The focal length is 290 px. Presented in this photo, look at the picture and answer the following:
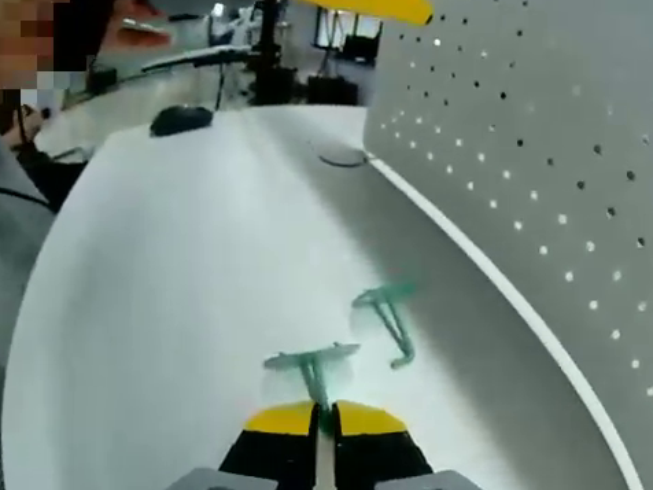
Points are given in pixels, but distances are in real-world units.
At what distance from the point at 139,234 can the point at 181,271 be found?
6.3 centimetres

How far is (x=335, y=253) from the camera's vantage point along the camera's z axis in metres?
0.200

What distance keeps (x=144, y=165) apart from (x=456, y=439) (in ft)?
1.232

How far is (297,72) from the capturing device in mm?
3453

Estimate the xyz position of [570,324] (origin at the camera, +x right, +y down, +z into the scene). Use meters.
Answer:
(0.161, 0.048, 0.136)

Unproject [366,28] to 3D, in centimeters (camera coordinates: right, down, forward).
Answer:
(62.2, -338.4, 356.1)

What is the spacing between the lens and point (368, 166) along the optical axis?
1.052ft

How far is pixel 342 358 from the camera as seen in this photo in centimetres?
13.9

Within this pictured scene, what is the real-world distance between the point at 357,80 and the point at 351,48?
498 mm

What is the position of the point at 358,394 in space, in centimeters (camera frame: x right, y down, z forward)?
(1.5, 7.1, 12.5)

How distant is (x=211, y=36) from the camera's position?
317.8 centimetres

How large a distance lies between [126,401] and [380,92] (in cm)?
33.9

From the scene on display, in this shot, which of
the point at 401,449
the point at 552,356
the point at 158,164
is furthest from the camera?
the point at 158,164

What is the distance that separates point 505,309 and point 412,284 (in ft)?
0.246

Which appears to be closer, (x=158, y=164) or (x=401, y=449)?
(x=401, y=449)

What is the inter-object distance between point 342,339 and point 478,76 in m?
0.208

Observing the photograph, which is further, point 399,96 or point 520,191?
point 399,96

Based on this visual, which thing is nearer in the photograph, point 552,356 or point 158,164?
point 552,356

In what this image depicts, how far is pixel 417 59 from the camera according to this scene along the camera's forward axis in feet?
0.722

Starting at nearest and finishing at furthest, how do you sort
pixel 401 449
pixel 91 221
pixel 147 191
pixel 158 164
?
1. pixel 401 449
2. pixel 91 221
3. pixel 147 191
4. pixel 158 164

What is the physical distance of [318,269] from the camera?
18.6 cm

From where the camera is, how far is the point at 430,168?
24.5 centimetres

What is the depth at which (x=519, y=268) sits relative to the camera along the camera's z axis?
17.5 cm
